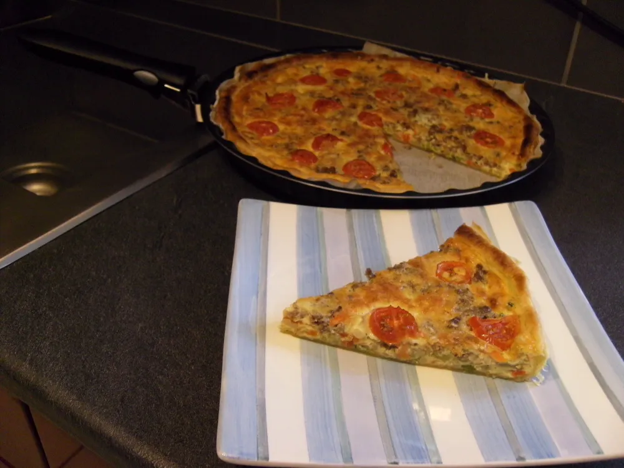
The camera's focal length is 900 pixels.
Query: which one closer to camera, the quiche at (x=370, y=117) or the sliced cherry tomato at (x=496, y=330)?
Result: The sliced cherry tomato.
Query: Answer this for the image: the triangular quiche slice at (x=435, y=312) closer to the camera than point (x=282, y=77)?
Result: Yes.
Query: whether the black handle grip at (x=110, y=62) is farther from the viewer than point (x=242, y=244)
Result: Yes.
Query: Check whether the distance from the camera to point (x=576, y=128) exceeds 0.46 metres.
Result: Yes.
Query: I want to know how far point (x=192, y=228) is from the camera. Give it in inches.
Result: 23.2 inches.
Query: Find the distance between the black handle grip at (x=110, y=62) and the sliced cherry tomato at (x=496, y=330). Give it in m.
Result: 0.362 metres.
